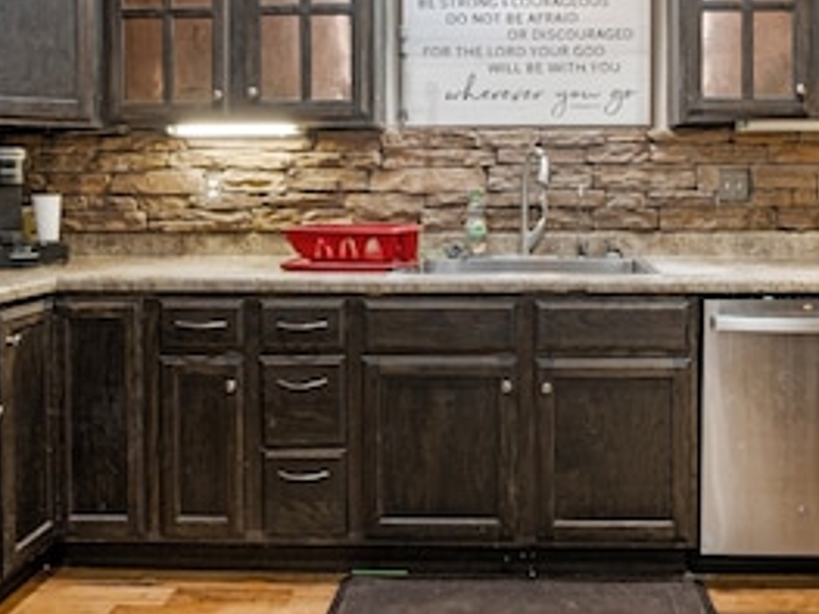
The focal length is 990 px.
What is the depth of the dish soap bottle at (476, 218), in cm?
369.7
